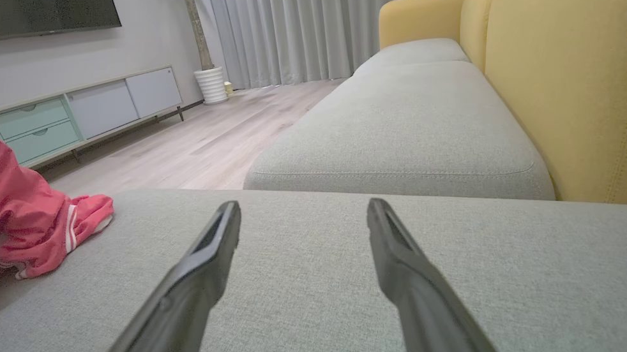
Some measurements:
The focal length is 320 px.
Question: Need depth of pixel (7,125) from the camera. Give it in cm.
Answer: Approximately 164.9 centimeters

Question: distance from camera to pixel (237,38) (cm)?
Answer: Approximately 396.7 centimeters

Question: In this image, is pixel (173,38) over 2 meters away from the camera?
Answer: Yes

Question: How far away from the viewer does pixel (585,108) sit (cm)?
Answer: Approximately 44.4 centimeters

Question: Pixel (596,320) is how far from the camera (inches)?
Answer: Approximately 7.7 inches

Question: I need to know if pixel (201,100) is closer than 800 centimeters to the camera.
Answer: Yes

